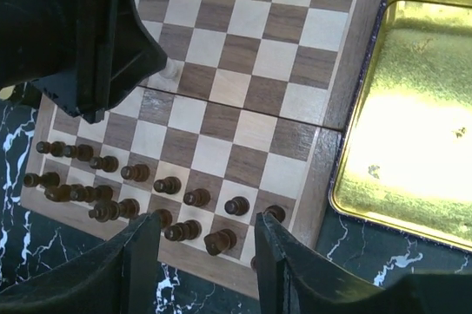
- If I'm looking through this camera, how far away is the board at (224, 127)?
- around 31 cm
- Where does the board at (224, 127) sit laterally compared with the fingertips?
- right by 1 cm
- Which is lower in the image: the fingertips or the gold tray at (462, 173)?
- the fingertips
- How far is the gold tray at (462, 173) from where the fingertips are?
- around 22 cm
